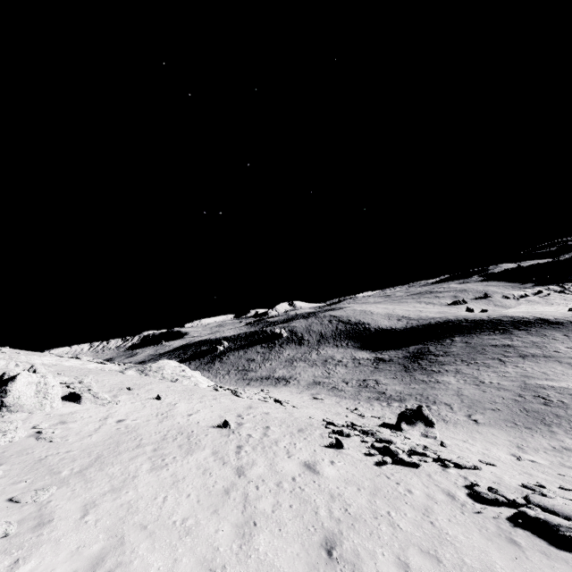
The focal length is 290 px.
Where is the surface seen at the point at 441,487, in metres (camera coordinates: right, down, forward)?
(6.62, 8.55, 12.13)

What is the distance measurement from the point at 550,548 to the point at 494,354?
1914 inches

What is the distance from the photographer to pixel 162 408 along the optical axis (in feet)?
65.5

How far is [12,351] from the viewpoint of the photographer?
35062 millimetres

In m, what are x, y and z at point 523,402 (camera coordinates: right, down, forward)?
(23.79, 11.69, 28.67)

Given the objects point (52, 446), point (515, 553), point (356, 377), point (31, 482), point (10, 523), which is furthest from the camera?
point (356, 377)

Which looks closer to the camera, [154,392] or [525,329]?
[154,392]

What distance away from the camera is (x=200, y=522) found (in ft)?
29.3

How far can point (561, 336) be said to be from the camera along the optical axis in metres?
51.9

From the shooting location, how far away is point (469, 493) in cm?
1177

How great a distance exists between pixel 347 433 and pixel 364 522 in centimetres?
910

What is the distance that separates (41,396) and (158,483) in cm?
1077

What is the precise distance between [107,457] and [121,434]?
8.48 feet

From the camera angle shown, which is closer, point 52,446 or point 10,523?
point 10,523

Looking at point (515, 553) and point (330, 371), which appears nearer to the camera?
point (515, 553)

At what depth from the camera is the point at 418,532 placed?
904 centimetres

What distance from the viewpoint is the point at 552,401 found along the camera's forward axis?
27.8 metres

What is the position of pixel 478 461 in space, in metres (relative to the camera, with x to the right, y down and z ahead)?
(11.70, 10.67, 17.38)

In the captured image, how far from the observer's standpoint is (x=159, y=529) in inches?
334

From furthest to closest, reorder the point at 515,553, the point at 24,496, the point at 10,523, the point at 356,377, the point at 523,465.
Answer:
the point at 356,377, the point at 523,465, the point at 24,496, the point at 515,553, the point at 10,523

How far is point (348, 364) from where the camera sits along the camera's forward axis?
68.0 meters

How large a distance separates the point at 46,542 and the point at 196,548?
388 centimetres

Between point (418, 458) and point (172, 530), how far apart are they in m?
12.4
